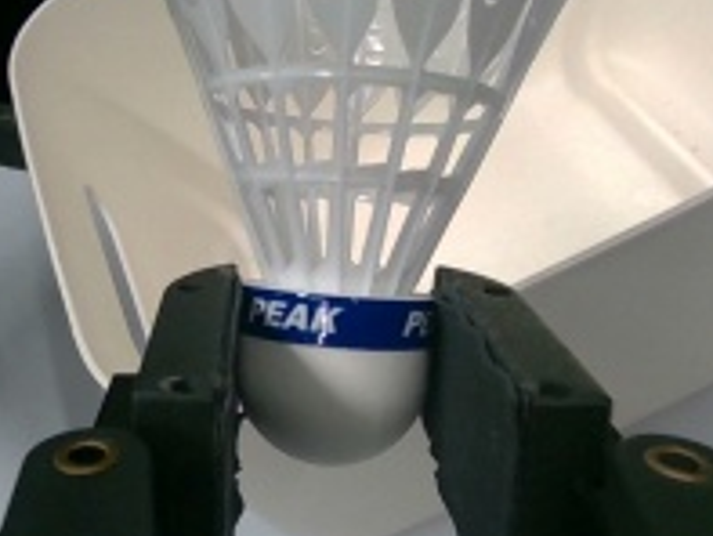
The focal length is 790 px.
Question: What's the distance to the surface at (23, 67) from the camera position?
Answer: approx. 0.241 m

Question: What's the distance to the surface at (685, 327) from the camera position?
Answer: approx. 0.226 m

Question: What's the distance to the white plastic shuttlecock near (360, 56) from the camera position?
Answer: approx. 0.074 m

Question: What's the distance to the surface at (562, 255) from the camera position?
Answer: approx. 0.336 m

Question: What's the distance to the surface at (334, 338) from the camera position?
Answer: approx. 0.085 m

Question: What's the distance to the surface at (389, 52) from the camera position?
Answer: approx. 0.074 m

